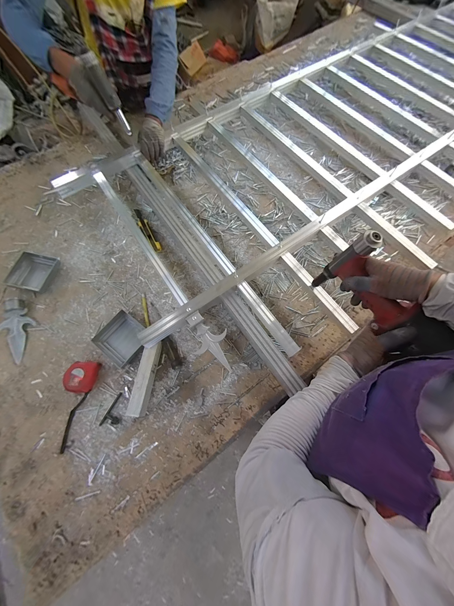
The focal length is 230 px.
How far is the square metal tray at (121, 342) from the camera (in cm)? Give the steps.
Edges: (104, 355), (138, 322)
True span ~ 11.6 cm
Span in the image = sqrt((138 - 104)**2 + (355 - 322)**2) = 47 px
Distance = focal length * true span / span in the image = 230 * 11.6 / 47 = 56.8 cm
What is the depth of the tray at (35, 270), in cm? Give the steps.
Edges: (11, 267), (54, 277)
True span ~ 11.7 cm
Span in the image = sqrt((54 - 11)**2 + (277 - 267)**2) = 44 px
Distance = focal length * true span / span in the image = 230 * 11.7 / 44 = 61.2 cm
